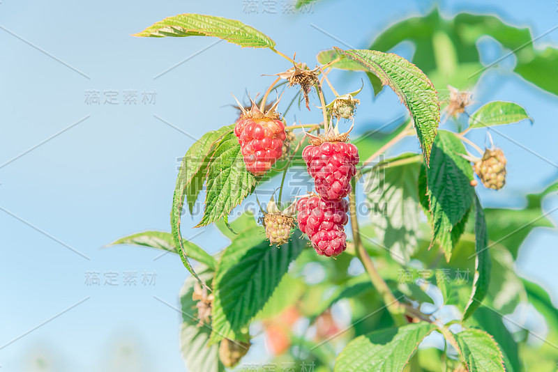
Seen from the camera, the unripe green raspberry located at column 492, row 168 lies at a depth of 0.286 m.
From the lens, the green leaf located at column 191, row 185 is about 0.248 m away.
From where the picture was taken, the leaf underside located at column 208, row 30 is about 0.225 m away.
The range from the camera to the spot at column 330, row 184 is 0.228 m.
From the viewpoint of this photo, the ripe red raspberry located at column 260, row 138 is 0.231 m away.
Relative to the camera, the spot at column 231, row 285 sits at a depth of 0.280 m.
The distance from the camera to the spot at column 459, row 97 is 0.320 m.
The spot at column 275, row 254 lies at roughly 0.287 m from the camera.
